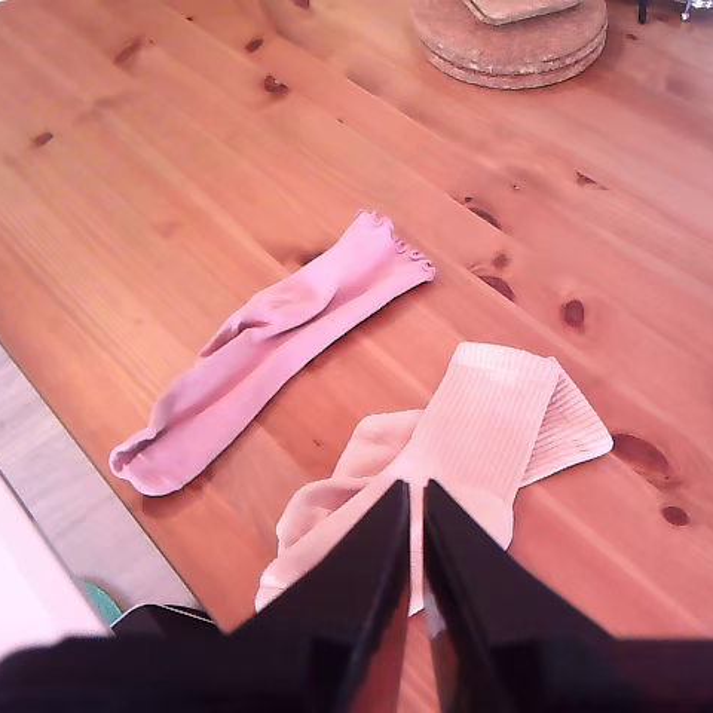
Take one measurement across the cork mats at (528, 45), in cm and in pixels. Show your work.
Physical size ≈ 16.5 cm
Endpoints: (424, 45), (603, 45)
Size in pixels = 603 − 424 = 179 px
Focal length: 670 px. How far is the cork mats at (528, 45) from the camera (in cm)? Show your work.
Distance = focal length × physical size / size in pixels = 670 × 16.5 / 179 = 61.8 cm
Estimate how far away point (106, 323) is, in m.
0.47
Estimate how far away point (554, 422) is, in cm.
39.7
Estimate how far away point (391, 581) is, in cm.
9.6
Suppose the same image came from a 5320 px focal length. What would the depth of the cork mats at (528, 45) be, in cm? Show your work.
Distance = focal length × physical size / size in pixels = 5320 × 16.5 / 179 = 490.4 cm
